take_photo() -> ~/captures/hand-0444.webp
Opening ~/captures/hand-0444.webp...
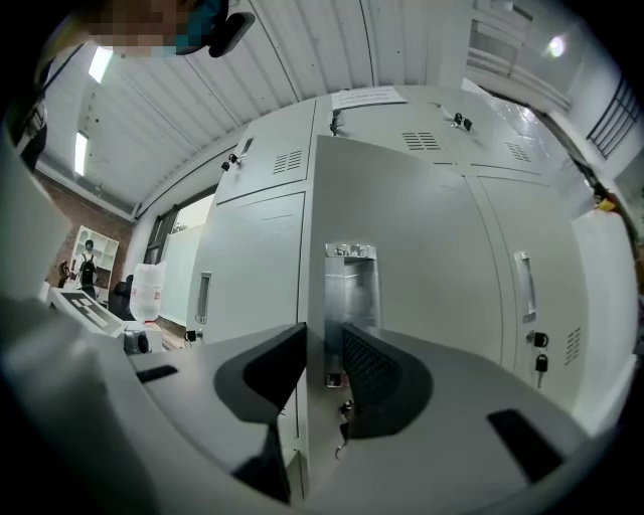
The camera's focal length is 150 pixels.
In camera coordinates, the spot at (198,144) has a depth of 1463 millimeters.
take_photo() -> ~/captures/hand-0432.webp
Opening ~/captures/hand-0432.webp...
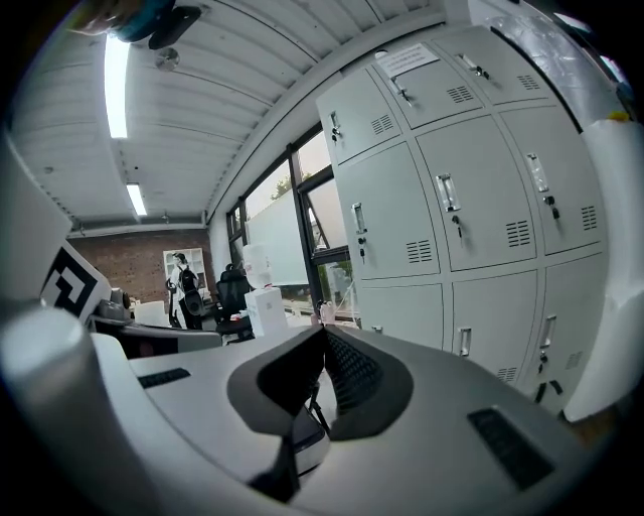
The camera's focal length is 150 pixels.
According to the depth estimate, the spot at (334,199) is 1572 millimeters from the camera.
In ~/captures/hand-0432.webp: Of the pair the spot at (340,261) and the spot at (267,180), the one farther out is the spot at (267,180).
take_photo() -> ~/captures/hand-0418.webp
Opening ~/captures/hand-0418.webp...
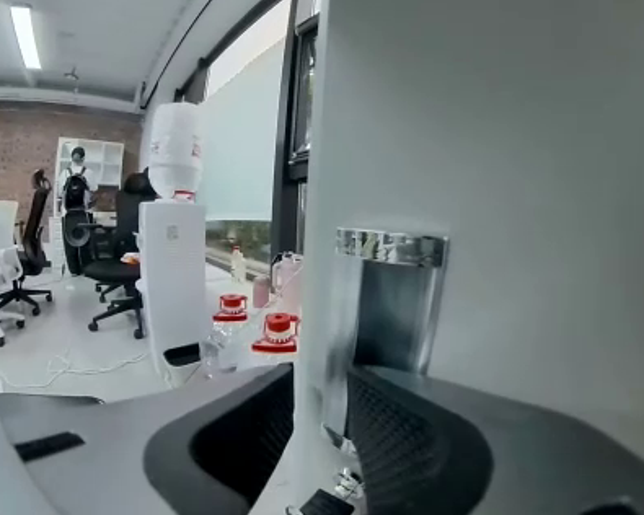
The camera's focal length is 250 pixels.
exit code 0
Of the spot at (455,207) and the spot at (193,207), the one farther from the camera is the spot at (193,207).
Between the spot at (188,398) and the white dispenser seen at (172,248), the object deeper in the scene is the white dispenser seen at (172,248).
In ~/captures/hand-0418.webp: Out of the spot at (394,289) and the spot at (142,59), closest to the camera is the spot at (394,289).
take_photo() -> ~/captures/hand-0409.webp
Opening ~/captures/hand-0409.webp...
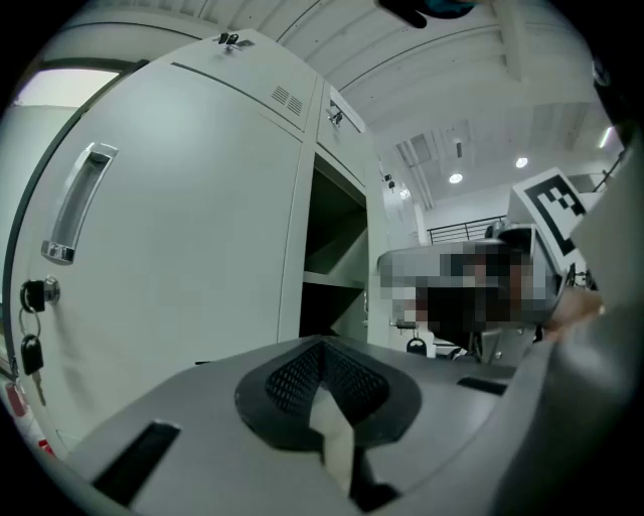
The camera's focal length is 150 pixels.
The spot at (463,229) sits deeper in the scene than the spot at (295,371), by 4170 millimeters.
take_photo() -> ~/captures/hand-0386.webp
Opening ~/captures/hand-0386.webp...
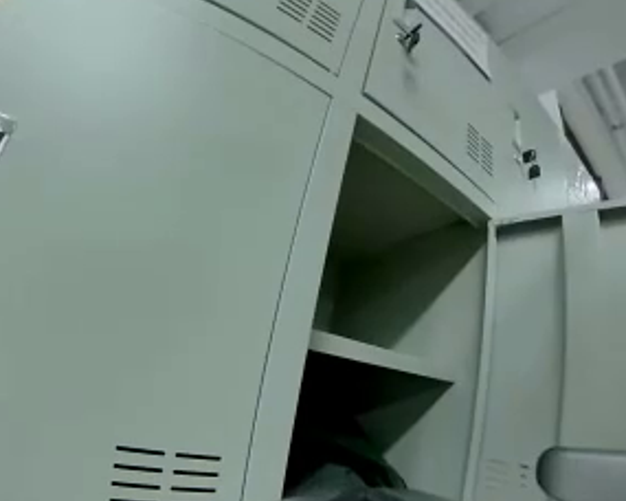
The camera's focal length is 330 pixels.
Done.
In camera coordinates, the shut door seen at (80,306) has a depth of 178 millimeters.
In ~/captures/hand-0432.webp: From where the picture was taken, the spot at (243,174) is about 2351 millimeters away.
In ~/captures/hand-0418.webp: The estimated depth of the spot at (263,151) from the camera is 1508 millimeters.
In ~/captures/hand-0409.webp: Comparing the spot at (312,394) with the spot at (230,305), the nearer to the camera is the spot at (312,394).
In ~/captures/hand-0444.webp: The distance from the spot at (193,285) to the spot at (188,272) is 1809 millimeters.
